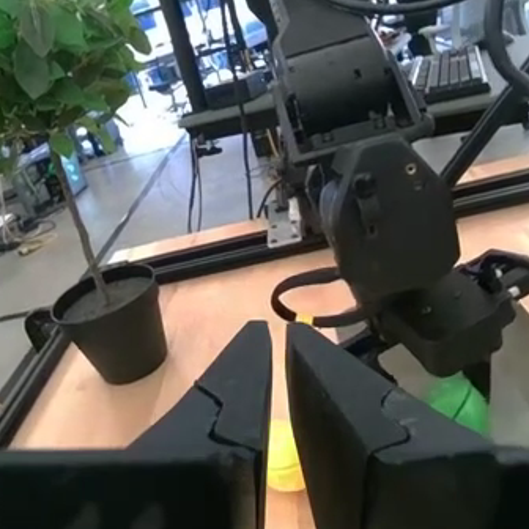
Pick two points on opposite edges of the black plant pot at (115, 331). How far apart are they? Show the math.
Real size ≈ 10.2 cm
Opposite edges: (84, 353), (158, 289)
Size in the image = √((158 − 84)² + (353 − 289)²) = 98 px
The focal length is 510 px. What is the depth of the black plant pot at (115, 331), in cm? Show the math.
Depth = focal length × real size / size in the image = 510 × 10.2 / 98 = 53.1 cm
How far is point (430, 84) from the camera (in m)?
1.015
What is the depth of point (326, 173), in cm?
29.2
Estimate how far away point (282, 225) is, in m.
0.778
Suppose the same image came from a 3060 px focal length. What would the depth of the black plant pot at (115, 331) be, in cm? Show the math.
Depth = focal length × real size / size in the image = 3060 × 10.2 / 98 = 318.5 cm
